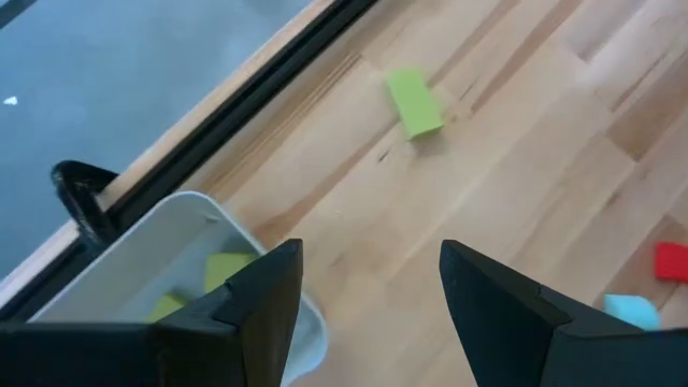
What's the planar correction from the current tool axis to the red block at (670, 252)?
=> To center the red block at (670, 252) on the tool axis, the gripper moves 25.5cm right and 8.4cm down.
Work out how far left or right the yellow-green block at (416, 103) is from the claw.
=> 4.9cm right to line up with the yellow-green block at (416, 103).
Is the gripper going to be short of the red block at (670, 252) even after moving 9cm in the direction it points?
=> yes
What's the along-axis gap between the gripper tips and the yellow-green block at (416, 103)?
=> Around 21.1cm to go.
